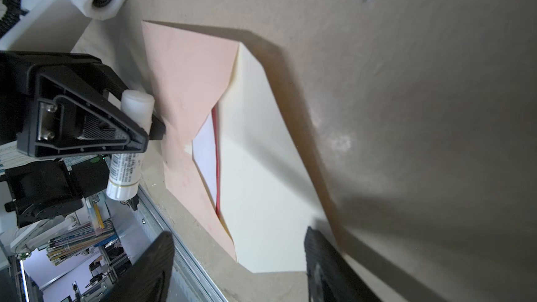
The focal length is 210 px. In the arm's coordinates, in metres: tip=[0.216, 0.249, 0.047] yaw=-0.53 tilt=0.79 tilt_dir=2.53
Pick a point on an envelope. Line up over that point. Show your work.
Envelope: pixel (207, 72)
Where the gripper would land: (277, 207)
Offset right in the image ≈ -0.049 m
Offset up in the image ≈ 0.064 m
Image right, in the arm's axes = (cos(yaw), sin(yaw)) = (cos(-0.53), sin(-0.53)) = (0.863, -0.506)
Image up, in the arm's axes = (-sin(yaw), cos(yaw)) = (0.506, 0.863)
Move = offset right × image right + offset up × image up = -0.049 × (0.863, -0.506) + 0.064 × (0.506, 0.863) = (-0.010, 0.080) m
Target = tip + move = (0.216, 0.249) + (-0.010, 0.080) = (0.206, 0.329) m
Length of the move = √((-0.010)² + 0.080²) = 0.081 m
Lined up to begin with (within 0.02 m)? 0.081 ≥ 0.02, so no
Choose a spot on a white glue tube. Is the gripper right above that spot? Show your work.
White glue tube: pixel (137, 102)
Where the gripper would land: (277, 207)
Offset right in the image ≈ -0.117 m
Offset up in the image ≈ 0.036 m
Image right, in the arm's axes = (cos(yaw), sin(yaw)) = (cos(-0.53), sin(-0.53)) = (0.863, -0.506)
Image up, in the arm's axes = (-sin(yaw), cos(yaw)) = (0.506, 0.863)
Move = offset right × image right + offset up × image up = -0.117 × (0.863, -0.506) + 0.036 × (0.506, 0.863) = (-0.083, 0.090) m
Target = tip + move = (0.216, 0.249) + (-0.083, 0.090) = (0.133, 0.339) m
Length of the move = √((-0.083)² + 0.090²) = 0.122 m
Lined up (within 0.02 m)? 0.122 ≥ 0.02, so no
